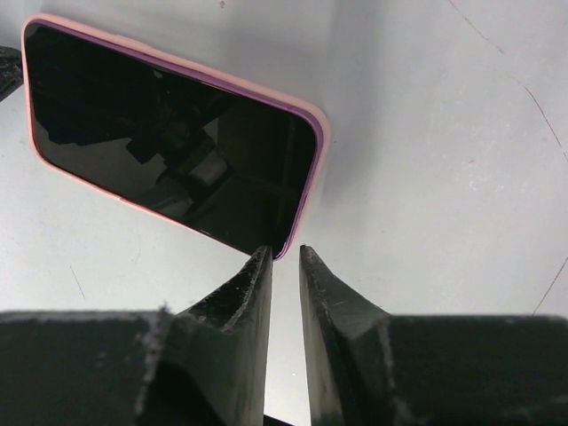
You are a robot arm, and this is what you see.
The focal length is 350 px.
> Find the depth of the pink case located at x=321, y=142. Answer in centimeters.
around 15.3 cm
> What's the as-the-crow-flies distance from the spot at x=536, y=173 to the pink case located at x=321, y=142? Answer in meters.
around 0.087 m
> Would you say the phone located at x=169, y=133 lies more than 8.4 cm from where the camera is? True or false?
true
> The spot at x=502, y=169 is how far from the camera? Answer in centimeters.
around 14.0 cm
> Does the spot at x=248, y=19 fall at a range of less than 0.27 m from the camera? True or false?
true
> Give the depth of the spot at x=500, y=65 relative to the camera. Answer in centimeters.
around 12.8 cm
